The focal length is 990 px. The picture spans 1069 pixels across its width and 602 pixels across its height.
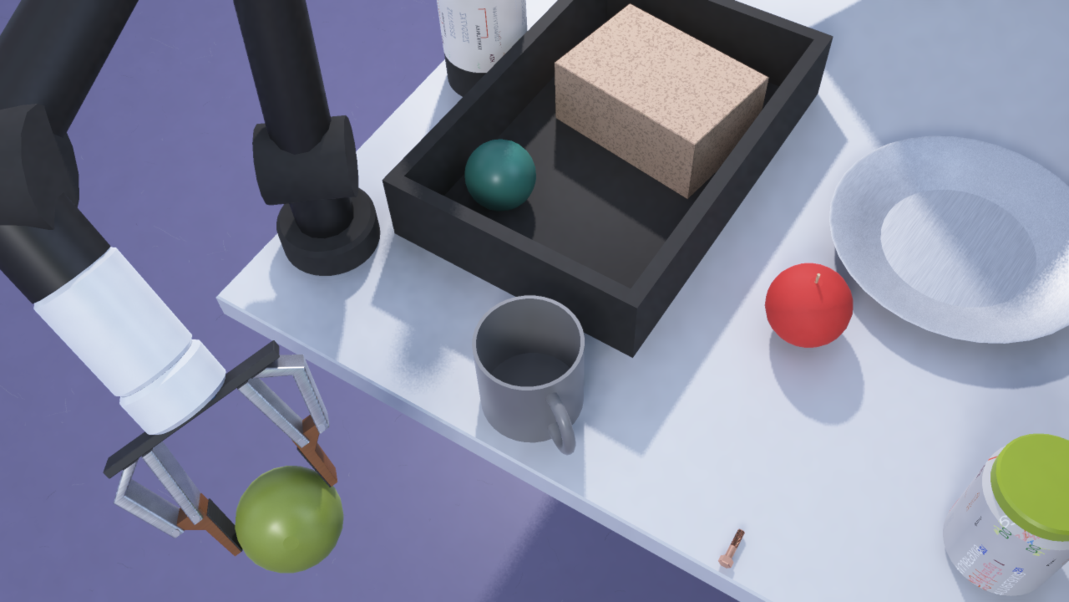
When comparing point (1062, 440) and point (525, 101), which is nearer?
point (1062, 440)

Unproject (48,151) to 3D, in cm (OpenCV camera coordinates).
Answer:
(-26.6, -8.2, 54.5)

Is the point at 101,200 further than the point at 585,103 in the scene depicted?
Yes

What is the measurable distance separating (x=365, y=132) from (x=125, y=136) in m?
0.499

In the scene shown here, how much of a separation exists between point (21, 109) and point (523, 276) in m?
0.430

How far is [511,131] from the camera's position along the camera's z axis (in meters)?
1.010

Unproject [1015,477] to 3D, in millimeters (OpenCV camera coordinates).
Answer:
(317, 116, 655)

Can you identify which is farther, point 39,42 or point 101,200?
point 101,200

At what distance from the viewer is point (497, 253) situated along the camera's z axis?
0.857 metres

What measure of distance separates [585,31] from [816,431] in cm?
50.8

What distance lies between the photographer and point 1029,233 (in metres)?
0.910

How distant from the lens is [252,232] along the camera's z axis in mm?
1897

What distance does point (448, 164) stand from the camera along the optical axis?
942 millimetres

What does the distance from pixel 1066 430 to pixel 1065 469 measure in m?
0.162

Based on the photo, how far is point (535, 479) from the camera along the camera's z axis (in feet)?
2.638

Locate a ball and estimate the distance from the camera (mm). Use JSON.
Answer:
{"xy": [500, 175], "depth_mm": 898}

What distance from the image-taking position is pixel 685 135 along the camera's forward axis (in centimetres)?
89.5

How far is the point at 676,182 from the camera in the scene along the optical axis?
37.21 inches

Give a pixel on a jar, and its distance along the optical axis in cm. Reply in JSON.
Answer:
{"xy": [1014, 517], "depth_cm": 64.9}
